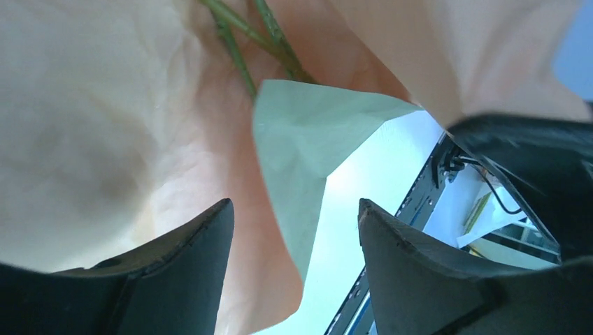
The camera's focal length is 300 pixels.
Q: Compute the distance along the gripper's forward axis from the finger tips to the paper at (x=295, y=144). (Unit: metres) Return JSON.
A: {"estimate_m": 0.08}
